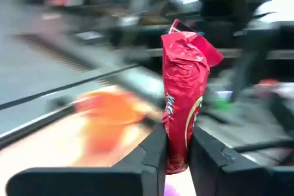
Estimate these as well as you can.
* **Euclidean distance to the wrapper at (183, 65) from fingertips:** 44 mm
